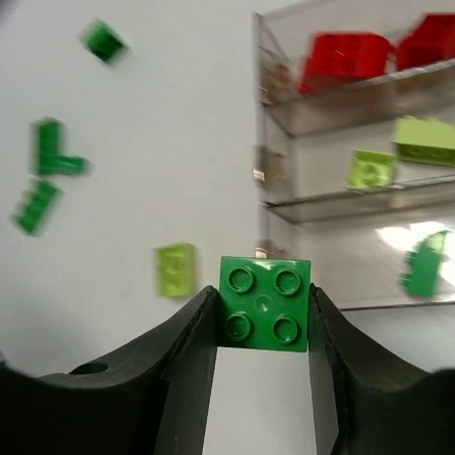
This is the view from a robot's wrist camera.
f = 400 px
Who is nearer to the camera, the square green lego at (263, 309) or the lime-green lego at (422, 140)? the square green lego
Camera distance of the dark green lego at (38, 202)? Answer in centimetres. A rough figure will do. about 46 cm
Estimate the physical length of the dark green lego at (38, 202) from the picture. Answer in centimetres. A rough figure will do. about 6 cm
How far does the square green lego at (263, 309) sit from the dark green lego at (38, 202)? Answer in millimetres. about 431 mm
